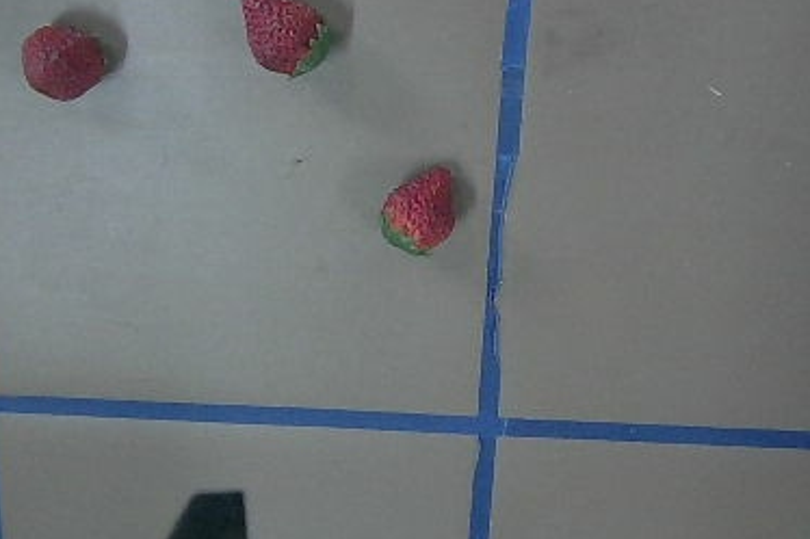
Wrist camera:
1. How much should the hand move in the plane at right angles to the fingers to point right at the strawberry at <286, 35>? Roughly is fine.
Left 0.09 m; up 0.08 m.
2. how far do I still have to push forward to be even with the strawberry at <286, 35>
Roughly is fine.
0.25 m.
